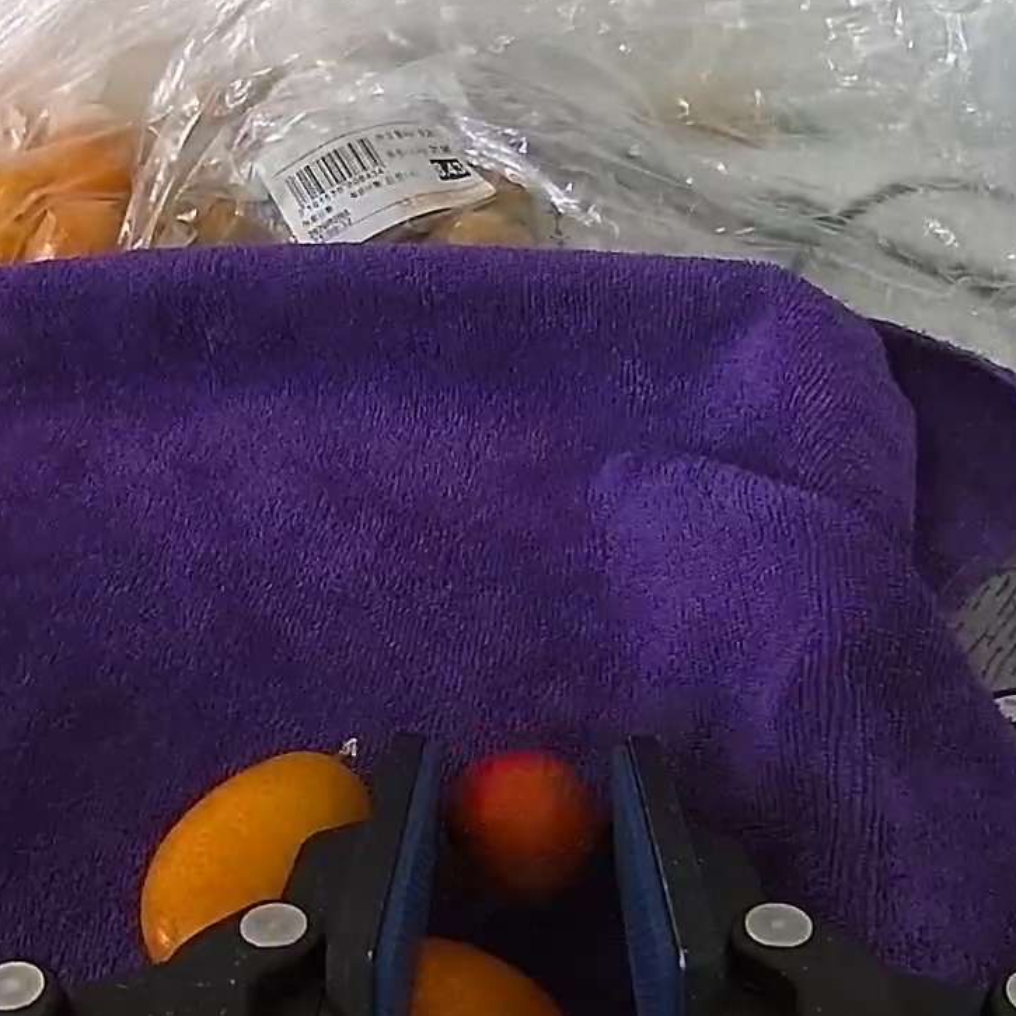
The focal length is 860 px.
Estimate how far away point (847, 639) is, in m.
0.110
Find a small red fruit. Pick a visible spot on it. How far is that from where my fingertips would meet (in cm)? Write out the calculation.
Where the fingertips would meet: pixel (530, 780), depth ~ 12.9 cm
Small red fruit: pixel (523, 833), depth ~ 11.3 cm
Ahead = object depth - fingertip depth = 11.3 - 12.9 = -1.6 cm
Right of the fingertips ~ -0.1 cm
Down from the fingertips ~ 0.3 cm
Distance = sqrt(ahead**2 + right**2 + down**2) = sqrt((-1.6)**2 + (-0.1)**2 + 0.3**2) = 1.6 cm
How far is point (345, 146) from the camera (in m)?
0.194
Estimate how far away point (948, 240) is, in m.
0.207
